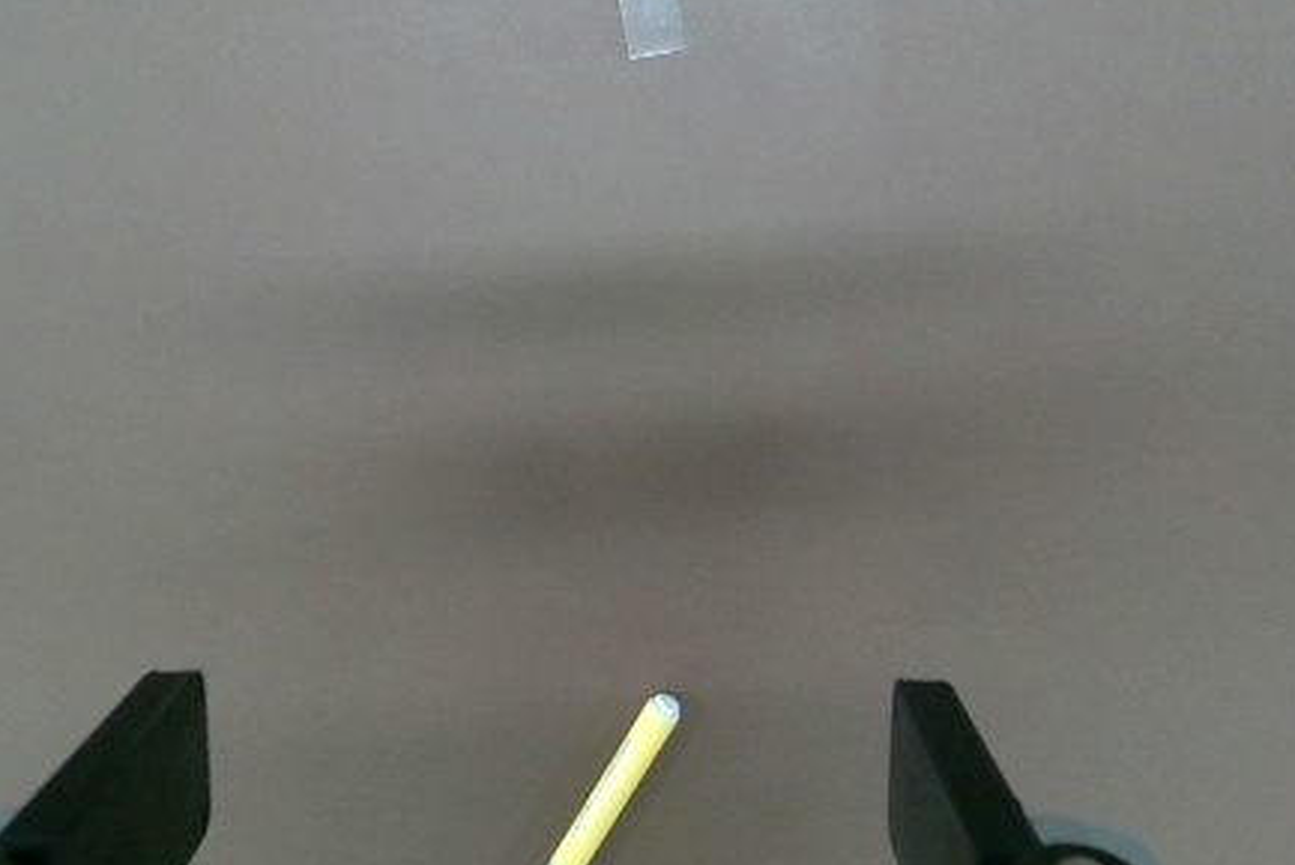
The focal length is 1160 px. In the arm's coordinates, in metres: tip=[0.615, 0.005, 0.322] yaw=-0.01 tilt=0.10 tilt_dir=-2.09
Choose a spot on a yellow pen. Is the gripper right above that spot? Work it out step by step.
Yellow pen: pixel (659, 716)
Going straight down, the gripper lands at: (639, 275)
Gap right in the image ≈ 0.005 m
Gap up in the image ≈ -0.196 m
Image right, in the arm's axes = (cos(yaw), sin(yaw)) = (cos(-0.01), sin(-0.01)) = (1.000, -0.010)
Image up, in the arm's axes = (-sin(yaw), cos(yaw)) = (0.010, 1.000)
Move = gap right * image right + gap up * image up = 0.005 * (1.000, -0.010) + (-0.196) * (0.010, 1.000) = (0.003, -0.196) m
Target = tip + move = (0.615, 0.005) + (0.003, -0.196) = (0.618, -0.191) m
Distance to move = sqrt(0.003^2 + (-0.196)^2) = 0.196 m
Lined up (within 0.02 m)? 0.196 >= 0.02, so no
